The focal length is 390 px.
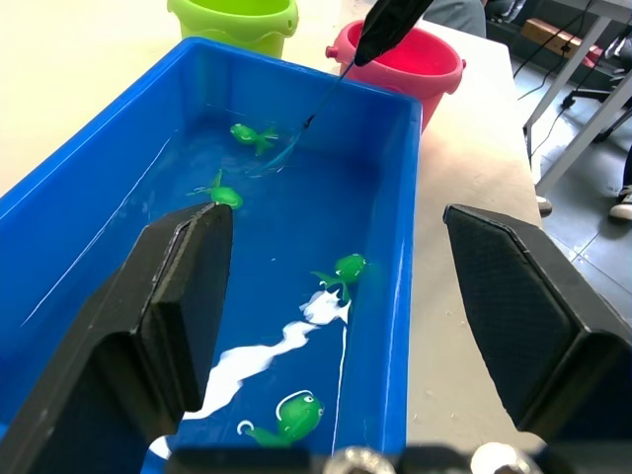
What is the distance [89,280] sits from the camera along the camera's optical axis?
206 mm

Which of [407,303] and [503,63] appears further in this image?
[503,63]

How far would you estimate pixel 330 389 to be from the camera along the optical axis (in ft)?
0.62

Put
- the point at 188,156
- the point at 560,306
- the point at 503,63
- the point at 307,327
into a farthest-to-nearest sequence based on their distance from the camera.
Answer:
the point at 503,63 → the point at 188,156 → the point at 307,327 → the point at 560,306

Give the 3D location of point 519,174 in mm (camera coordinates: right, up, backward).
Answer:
(216, 66, -407)

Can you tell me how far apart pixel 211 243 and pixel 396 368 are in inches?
3.39

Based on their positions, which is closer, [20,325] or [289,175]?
[20,325]

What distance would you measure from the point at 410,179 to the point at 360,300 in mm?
74

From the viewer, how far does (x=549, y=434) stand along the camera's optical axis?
6.6cm

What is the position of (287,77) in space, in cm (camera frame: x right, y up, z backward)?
(-2.1, 11.8, -28.7)

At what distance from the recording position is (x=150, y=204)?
251 millimetres

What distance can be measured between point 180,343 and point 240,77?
272mm

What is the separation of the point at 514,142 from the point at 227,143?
13.17 inches

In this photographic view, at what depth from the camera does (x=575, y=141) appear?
1207 millimetres

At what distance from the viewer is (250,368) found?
19.0 cm

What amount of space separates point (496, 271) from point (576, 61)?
6.459 feet

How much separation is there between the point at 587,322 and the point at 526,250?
0.02m

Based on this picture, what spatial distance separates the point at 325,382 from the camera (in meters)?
0.19

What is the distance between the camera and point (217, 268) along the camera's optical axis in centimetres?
8.3

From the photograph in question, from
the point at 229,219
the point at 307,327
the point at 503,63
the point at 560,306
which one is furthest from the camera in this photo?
the point at 503,63

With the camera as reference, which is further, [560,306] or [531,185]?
[531,185]

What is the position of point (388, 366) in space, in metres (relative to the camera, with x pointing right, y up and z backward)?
(0.025, -0.044, -0.132)

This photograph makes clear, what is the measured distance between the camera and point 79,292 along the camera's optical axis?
20.1 centimetres
